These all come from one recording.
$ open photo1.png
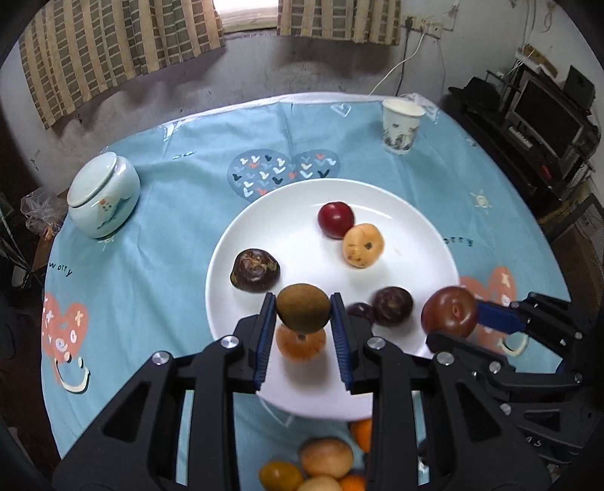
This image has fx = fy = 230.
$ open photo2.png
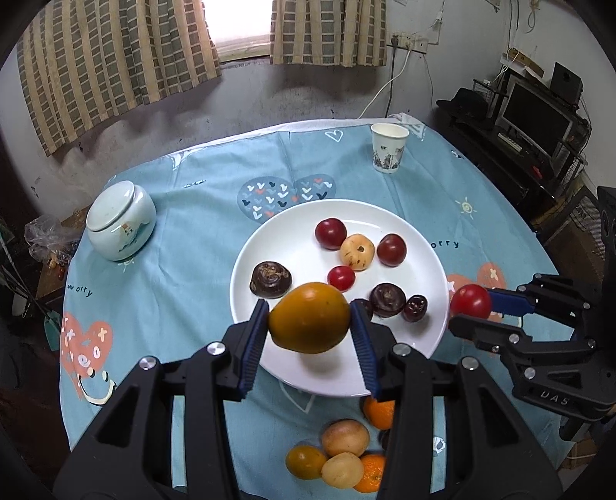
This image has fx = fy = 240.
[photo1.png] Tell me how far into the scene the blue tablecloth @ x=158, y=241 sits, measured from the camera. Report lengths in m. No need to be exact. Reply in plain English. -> 0.26 meters or so.
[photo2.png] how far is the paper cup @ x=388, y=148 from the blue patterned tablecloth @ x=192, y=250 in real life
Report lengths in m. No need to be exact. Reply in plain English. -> approx 0.36 meters
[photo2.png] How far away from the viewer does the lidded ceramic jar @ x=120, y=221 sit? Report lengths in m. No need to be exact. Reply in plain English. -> 0.27 meters.
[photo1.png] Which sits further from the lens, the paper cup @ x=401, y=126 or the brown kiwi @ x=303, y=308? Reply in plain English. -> Farther: the paper cup
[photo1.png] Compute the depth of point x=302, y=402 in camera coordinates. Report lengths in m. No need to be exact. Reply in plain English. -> Point x=302, y=402 sits about 0.15 meters away.
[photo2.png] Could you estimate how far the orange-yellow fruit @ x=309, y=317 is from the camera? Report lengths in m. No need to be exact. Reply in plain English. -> Roughly 0.11 meters from the viewpoint.
